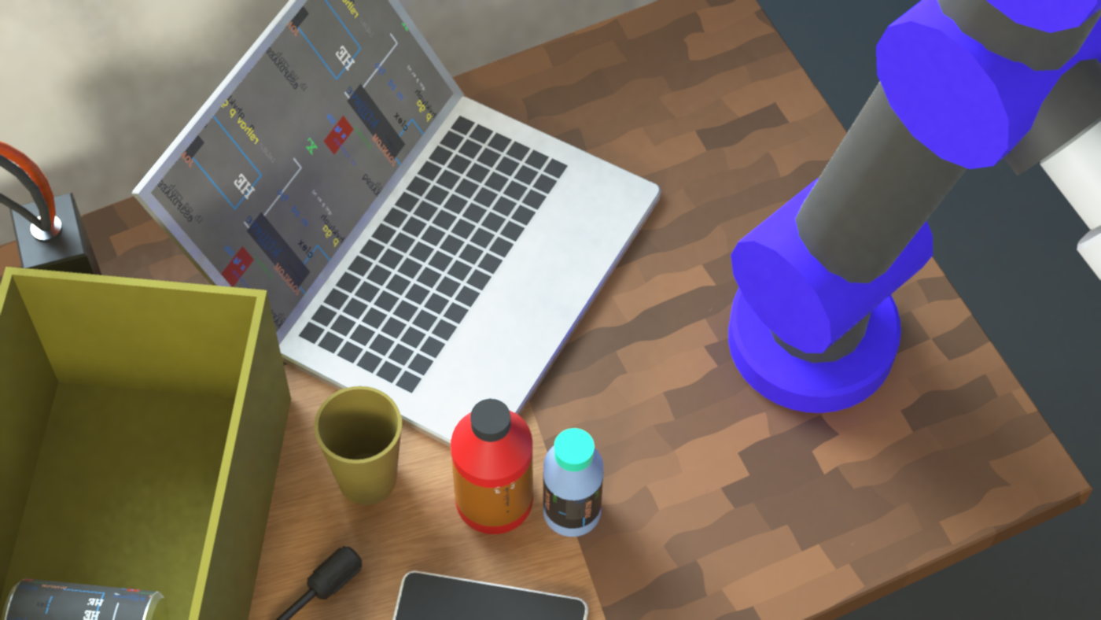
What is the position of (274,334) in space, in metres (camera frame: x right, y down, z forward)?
(-0.214, 0.019, 1.515)

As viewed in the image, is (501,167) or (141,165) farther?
(141,165)

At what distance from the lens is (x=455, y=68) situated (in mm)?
1979

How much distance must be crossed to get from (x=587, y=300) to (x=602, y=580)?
25.0 centimetres

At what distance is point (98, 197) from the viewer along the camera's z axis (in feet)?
6.194

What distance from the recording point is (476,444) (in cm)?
145.9

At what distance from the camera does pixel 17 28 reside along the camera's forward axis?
1658 millimetres

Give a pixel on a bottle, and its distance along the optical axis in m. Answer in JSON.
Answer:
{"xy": [492, 467], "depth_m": 1.465}

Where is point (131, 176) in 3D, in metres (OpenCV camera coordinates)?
(-0.404, -0.129, 1.885)

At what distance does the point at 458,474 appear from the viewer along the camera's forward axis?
4.888 ft

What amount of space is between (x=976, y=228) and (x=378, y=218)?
120.8cm

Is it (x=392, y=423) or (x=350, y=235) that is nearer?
(x=392, y=423)

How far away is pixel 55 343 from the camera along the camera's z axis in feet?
5.126

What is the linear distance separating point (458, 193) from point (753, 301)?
303 millimetres

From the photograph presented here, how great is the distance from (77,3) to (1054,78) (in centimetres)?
86.7

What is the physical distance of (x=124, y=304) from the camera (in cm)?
149.8

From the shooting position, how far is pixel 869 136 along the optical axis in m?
1.318

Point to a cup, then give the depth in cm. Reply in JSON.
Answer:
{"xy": [361, 437], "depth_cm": 156.6}

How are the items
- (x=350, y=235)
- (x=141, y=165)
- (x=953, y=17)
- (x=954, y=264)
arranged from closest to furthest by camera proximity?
1. (x=953, y=17)
2. (x=350, y=235)
3. (x=141, y=165)
4. (x=954, y=264)
